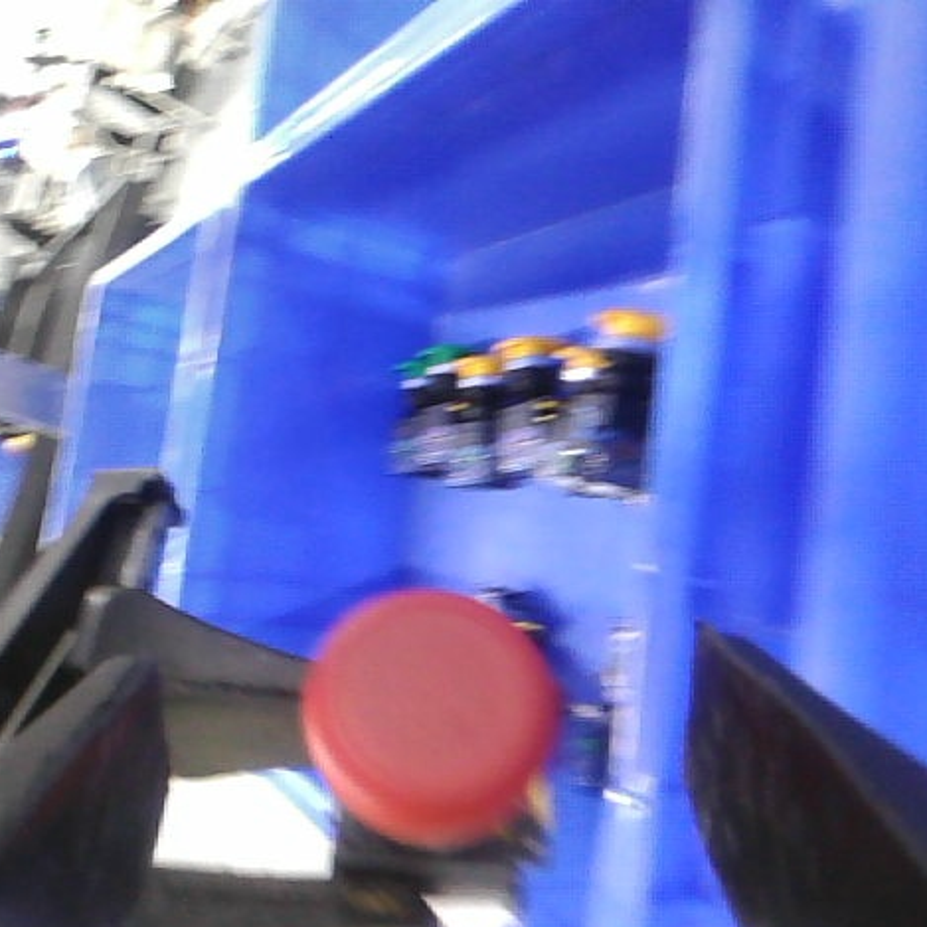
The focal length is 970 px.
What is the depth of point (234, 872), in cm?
17.4
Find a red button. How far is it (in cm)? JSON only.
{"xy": [431, 700], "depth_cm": 14.3}
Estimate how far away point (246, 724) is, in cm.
20.7
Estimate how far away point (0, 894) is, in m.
0.075
